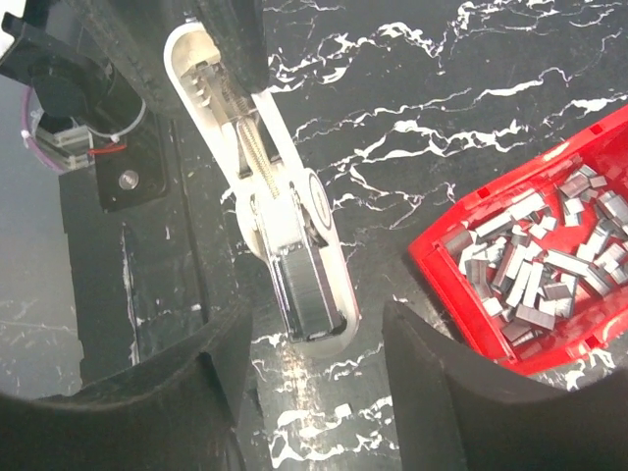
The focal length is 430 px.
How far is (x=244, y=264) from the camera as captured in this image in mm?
383

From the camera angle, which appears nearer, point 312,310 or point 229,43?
point 229,43

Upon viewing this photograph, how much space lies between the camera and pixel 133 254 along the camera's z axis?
0.40 meters

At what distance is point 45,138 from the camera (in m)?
0.45

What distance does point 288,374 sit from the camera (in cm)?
35.3

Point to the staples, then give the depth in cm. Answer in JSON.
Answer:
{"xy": [553, 255], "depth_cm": 33.5}

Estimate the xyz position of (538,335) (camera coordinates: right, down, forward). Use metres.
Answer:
(0.172, 0.076, 0.320)

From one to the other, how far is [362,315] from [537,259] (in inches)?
5.83

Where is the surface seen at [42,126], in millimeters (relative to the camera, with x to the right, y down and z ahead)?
(-289, -116, 456)

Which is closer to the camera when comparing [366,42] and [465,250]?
[465,250]

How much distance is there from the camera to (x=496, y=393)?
6.6cm

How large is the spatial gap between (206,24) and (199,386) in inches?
3.32

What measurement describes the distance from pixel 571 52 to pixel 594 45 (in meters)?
0.02

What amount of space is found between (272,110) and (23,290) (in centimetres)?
39.9

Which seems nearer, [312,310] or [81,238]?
[312,310]

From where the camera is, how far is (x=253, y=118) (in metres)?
0.14

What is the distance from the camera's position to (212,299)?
0.38 m

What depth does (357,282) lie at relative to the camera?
362 millimetres
